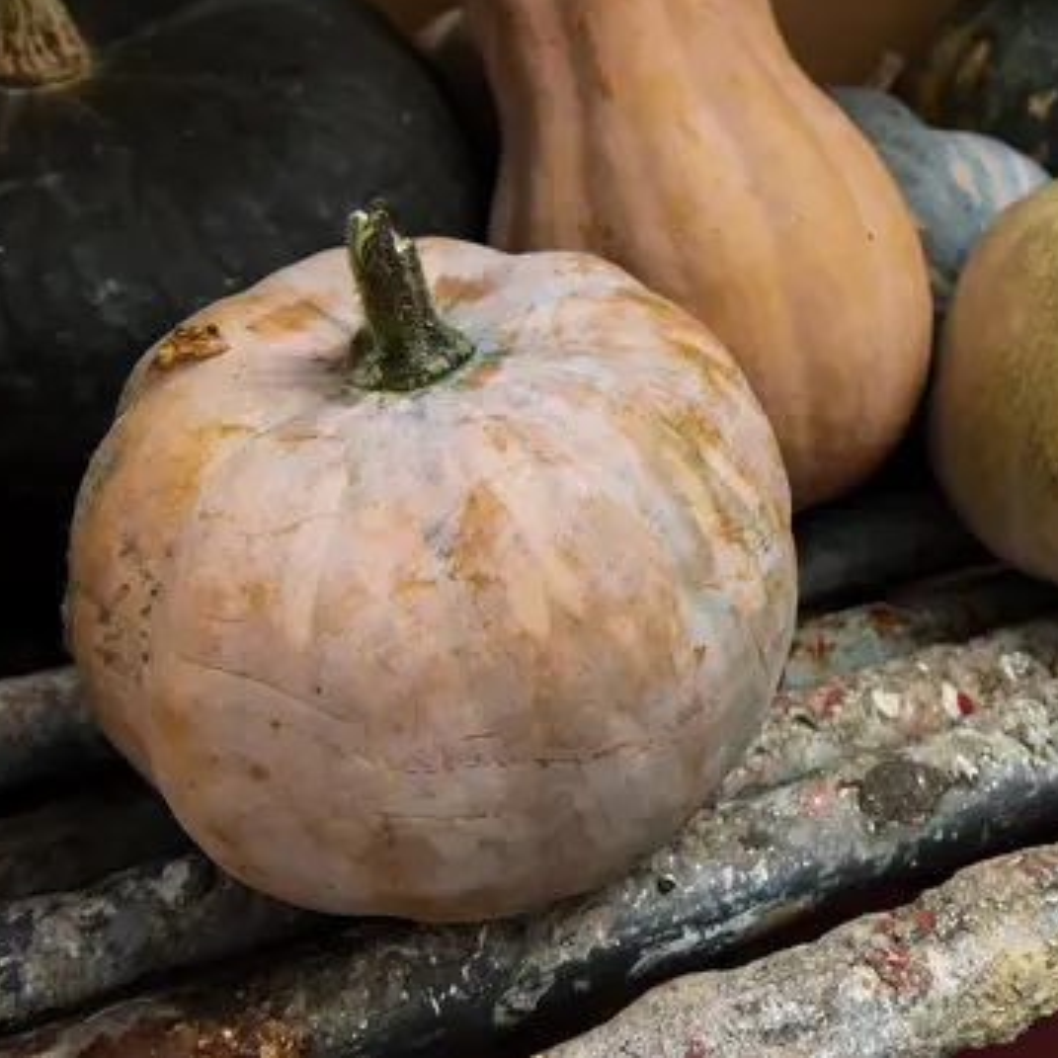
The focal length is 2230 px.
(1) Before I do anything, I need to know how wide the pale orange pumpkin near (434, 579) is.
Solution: 18.7 centimeters
